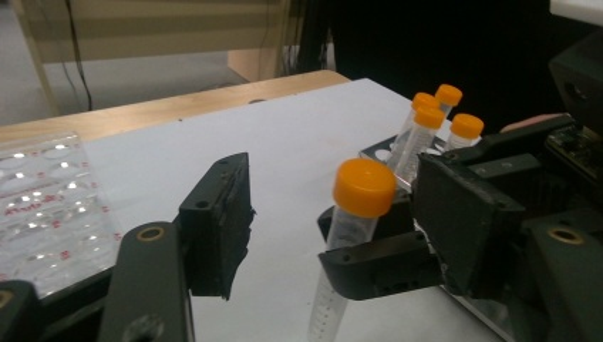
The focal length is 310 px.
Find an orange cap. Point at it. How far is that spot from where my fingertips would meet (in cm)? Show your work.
Where the fingertips would meet: pixel (328, 176), depth ≈ 11.2 cm
Orange cap: pixel (364, 181), depth ≈ 10.9 cm
Forward = object depth - fingertip depth = 10.9 - 11.2 = -0.3 cm
Right of the fingertips ≈ 1.3 cm
Down from the fingertips ≈ 0.2 cm
Straight-line distance = sqrt(forward^2 + right^2 + down^2) = sqrt((-0.3)^2 + 1.3^2 + 0.2^2) = 1.3 cm
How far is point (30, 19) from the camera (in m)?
1.104
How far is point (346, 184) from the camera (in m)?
0.109
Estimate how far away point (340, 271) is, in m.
0.112
